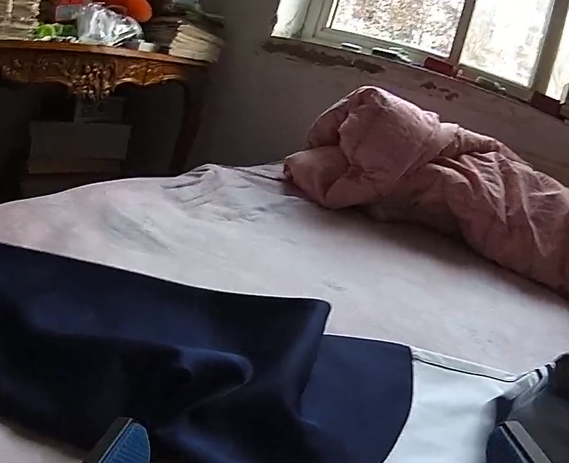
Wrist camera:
Need depth of the spot at pixel (x=550, y=188) from the camera. Use a full sentence.
=> In camera coordinates, the spot at pixel (x=550, y=188) has a depth of 75.3 cm.
What's the length of the vector from the spot at pixel (x=17, y=132) to the spot at pixel (x=202, y=374)? Reply in plain English.
=> Straight-line distance, the spot at pixel (x=17, y=132) to the spot at pixel (x=202, y=374): 132.5 cm.
Estimate, in the real 3D scene, the distance from the spot at pixel (x=215, y=252) to the spot at pixel (x=90, y=54). Use a full sentence.
=> The spot at pixel (x=215, y=252) and the spot at pixel (x=90, y=54) are 72.4 cm apart.
